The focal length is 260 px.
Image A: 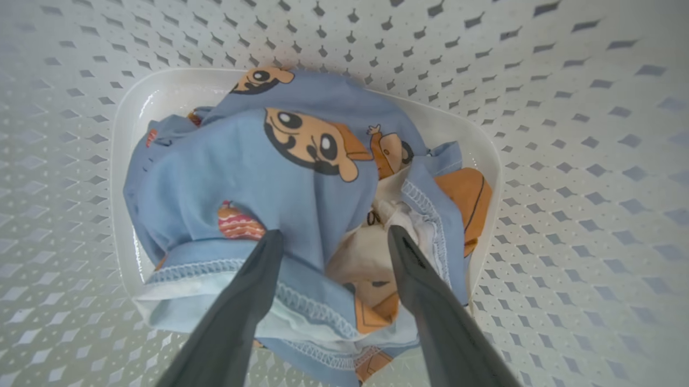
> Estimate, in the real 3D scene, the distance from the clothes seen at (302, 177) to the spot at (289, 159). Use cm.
0.8cm.
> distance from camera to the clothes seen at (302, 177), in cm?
9.8cm.
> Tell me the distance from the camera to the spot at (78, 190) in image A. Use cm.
14.7cm.
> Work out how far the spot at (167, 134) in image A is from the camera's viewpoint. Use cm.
12.1cm.
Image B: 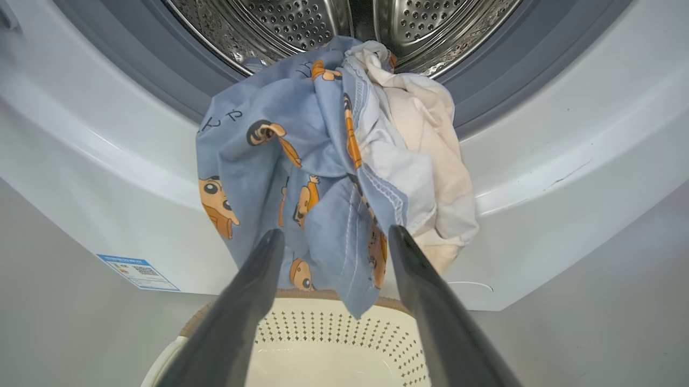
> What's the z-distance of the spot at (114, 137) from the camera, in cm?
21.2cm.
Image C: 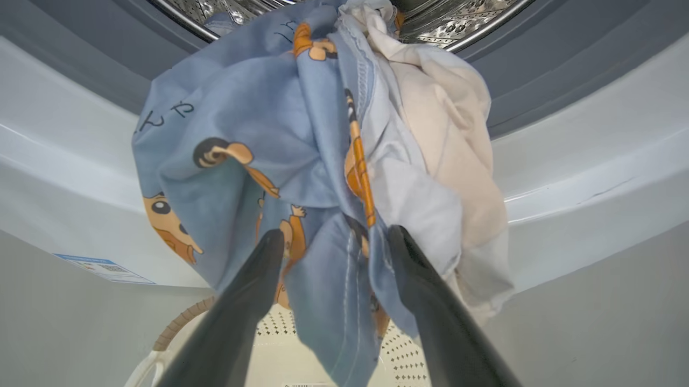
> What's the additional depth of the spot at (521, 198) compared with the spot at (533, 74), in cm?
4.8cm.
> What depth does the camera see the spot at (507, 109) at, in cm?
14.1cm.
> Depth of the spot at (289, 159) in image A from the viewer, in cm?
9.9cm.
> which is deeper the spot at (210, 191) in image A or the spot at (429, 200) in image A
The spot at (429, 200) in image A.
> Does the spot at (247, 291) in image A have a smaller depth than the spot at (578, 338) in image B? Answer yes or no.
Yes.
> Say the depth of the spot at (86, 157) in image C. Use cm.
17.0cm.
